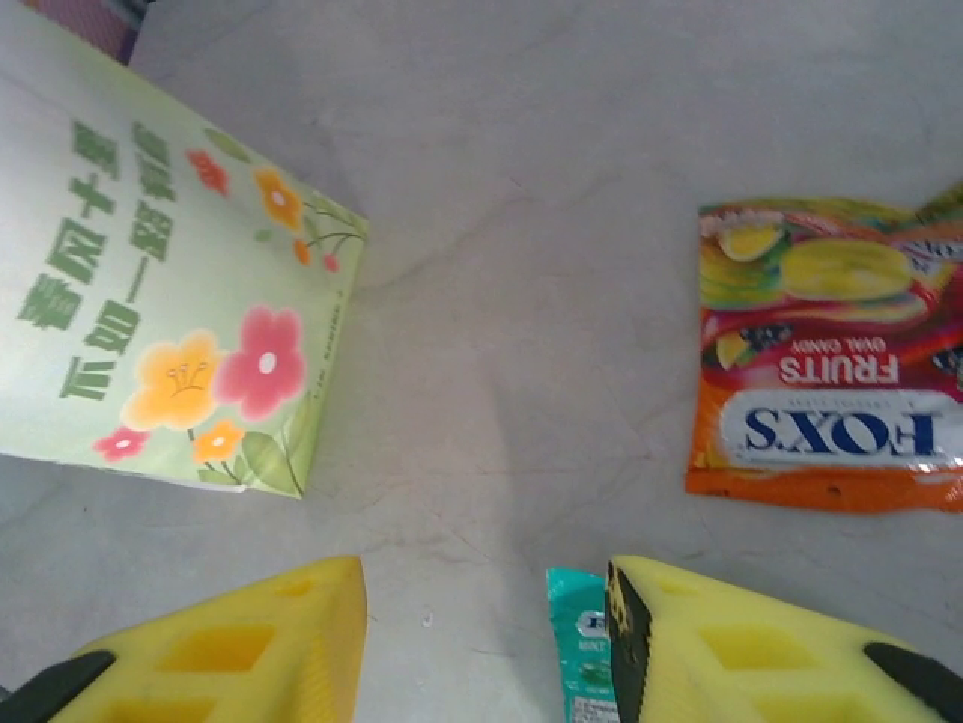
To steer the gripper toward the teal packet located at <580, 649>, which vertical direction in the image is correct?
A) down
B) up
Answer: A) down
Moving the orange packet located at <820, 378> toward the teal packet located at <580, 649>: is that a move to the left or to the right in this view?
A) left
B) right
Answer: A) left
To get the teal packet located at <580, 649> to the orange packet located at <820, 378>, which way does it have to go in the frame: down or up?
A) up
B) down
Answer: A) up
